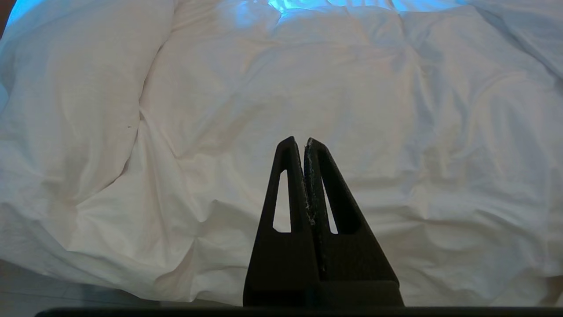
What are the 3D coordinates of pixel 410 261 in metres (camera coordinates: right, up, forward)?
(0.170, -0.135, 0.373)

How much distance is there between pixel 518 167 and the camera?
0.380m

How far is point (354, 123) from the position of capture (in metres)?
0.409

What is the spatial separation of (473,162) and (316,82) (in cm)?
24.8

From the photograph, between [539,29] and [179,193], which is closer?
[179,193]

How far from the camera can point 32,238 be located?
290 millimetres

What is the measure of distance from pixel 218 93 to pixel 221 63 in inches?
3.16

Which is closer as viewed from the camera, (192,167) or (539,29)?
(192,167)

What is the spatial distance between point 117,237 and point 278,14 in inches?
24.56

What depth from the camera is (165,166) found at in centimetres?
38.6

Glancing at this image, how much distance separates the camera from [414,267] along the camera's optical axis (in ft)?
1.230

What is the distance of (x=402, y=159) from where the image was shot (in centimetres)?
39.1

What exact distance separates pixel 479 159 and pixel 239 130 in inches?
13.45

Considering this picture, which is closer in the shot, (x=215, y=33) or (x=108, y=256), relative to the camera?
(x=108, y=256)

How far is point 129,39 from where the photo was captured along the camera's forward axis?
0.438 metres

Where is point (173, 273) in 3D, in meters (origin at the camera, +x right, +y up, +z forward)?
(-0.134, -0.139, 0.346)

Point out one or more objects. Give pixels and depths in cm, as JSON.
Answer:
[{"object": "duvet", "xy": [308, 88], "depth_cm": 43.1}]

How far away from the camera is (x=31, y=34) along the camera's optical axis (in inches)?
15.26
